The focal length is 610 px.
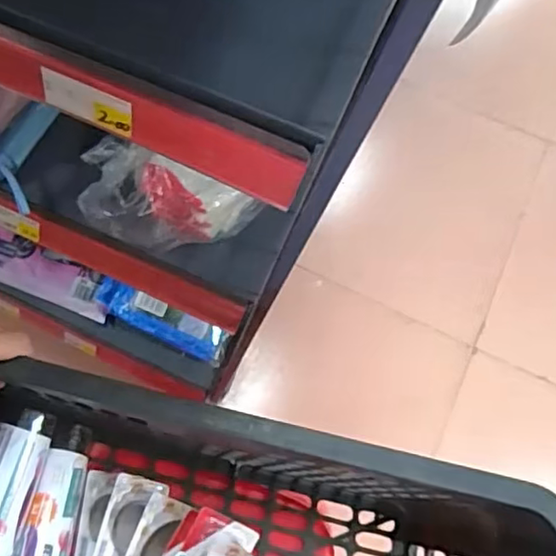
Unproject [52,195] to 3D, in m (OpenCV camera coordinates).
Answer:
(-0.261, -0.095, 0.667)

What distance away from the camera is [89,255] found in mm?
650

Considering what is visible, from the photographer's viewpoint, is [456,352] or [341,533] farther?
[456,352]

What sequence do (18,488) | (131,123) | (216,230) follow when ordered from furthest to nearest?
(216,230) > (18,488) > (131,123)

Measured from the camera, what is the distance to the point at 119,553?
0.571 meters

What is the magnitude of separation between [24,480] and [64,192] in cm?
32.1

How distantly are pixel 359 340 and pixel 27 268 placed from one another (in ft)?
2.205

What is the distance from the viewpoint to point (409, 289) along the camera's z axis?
131.5cm

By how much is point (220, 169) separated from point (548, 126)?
1.282 m

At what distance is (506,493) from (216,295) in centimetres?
33.3

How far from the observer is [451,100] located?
58.98 inches

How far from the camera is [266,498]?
637mm

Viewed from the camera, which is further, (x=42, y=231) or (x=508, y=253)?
(x=508, y=253)

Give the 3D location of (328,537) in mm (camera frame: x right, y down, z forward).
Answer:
(45, 263, 635)

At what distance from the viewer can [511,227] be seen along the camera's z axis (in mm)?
1403

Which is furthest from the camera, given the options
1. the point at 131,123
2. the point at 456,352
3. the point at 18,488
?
the point at 456,352

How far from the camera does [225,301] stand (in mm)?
653

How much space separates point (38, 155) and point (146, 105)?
0.378m

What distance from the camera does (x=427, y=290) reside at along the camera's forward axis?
131.4 centimetres

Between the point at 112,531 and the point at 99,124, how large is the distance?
40.1 centimetres

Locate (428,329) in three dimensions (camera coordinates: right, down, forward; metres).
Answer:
(0.280, 0.102, 1.265)

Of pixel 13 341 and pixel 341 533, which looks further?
pixel 341 533

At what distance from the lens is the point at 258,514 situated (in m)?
0.633
